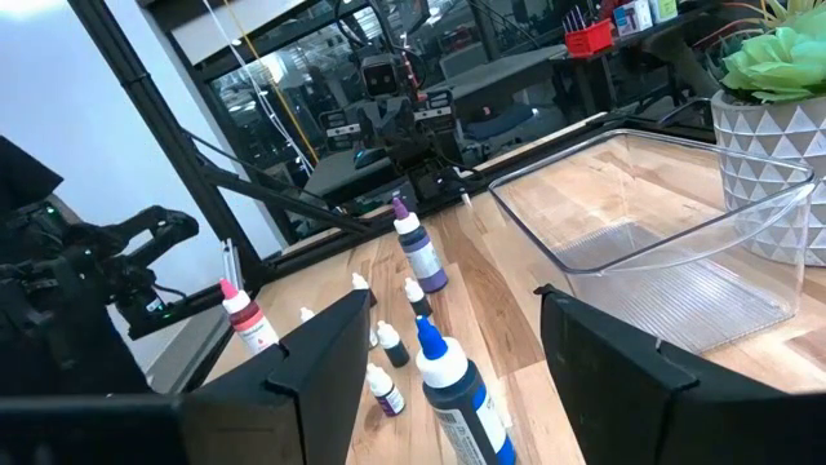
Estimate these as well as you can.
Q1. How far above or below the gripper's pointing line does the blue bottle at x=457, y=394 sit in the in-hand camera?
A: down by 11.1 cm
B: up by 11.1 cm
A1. A

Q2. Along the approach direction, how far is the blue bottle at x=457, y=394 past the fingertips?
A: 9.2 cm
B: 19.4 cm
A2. A

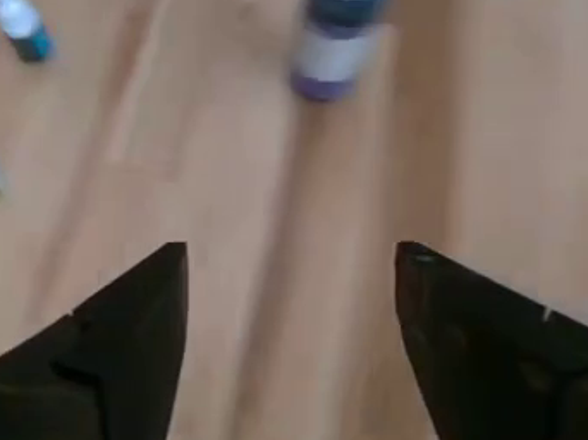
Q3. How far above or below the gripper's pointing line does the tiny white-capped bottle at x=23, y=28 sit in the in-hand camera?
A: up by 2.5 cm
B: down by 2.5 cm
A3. A

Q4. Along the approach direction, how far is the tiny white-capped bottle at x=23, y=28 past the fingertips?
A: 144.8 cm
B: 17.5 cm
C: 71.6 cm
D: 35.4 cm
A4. B

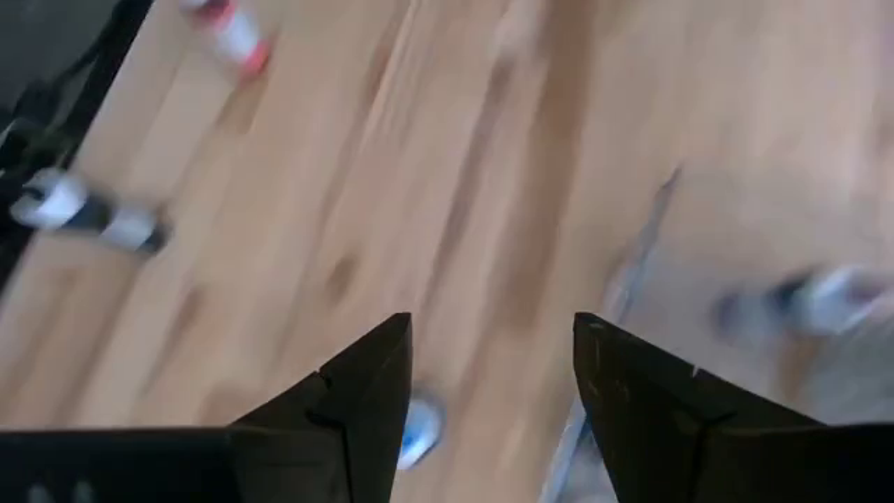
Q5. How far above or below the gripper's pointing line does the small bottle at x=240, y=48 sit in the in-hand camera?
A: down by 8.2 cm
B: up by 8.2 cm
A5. B

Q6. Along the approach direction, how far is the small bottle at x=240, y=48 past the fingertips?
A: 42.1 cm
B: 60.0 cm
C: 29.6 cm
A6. C

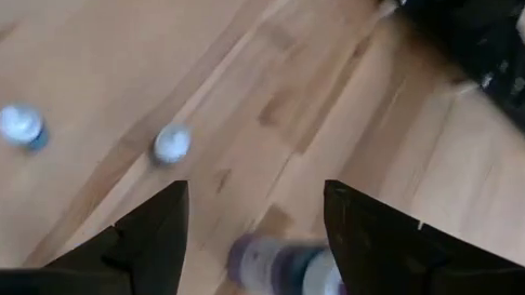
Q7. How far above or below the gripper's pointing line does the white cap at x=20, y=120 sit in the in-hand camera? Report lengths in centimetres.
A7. up by 0.7 cm

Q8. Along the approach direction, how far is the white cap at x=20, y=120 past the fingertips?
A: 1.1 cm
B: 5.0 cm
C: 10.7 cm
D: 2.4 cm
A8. B

